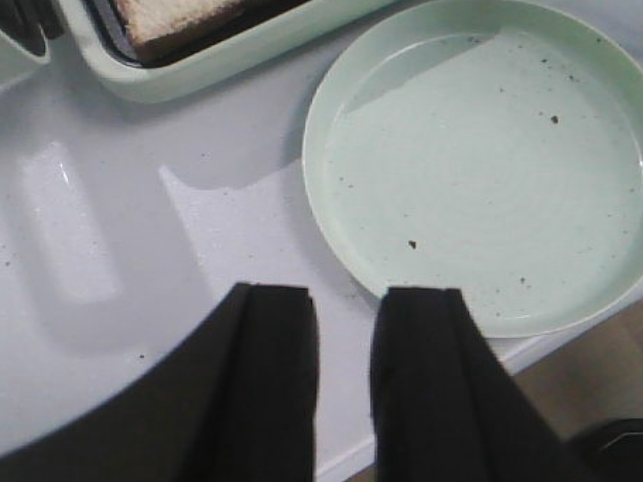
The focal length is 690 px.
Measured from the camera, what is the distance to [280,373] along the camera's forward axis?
0.093 meters

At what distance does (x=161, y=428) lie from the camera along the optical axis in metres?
0.075

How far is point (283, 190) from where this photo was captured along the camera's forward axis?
36.3 cm

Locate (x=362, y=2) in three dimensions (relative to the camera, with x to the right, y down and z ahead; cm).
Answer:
(2.1, -12.3, 34.8)

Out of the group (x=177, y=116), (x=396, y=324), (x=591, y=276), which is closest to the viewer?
(x=396, y=324)

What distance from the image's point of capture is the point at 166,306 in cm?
34.8

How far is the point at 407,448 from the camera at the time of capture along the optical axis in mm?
77

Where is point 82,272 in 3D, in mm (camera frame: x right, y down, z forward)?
(-119, 15, 356)

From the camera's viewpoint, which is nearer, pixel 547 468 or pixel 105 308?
pixel 547 468

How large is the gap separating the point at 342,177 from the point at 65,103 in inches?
6.39

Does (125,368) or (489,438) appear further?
(125,368)

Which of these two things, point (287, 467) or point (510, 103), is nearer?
point (287, 467)

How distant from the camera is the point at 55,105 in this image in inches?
15.28

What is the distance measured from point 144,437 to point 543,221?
0.979 ft

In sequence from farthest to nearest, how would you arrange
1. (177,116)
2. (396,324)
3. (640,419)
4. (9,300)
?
1. (640,419)
2. (177,116)
3. (9,300)
4. (396,324)

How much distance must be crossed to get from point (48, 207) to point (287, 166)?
0.412 ft

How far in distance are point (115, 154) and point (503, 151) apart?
20.7 centimetres

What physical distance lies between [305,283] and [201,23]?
0.135 metres

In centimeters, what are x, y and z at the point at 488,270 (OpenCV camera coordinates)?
(8.1, 1.4, 33.6)

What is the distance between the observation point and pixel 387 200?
35.1 cm

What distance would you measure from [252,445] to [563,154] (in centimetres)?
30.9

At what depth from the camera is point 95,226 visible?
0.364 metres

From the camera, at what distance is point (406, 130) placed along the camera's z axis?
0.362 meters
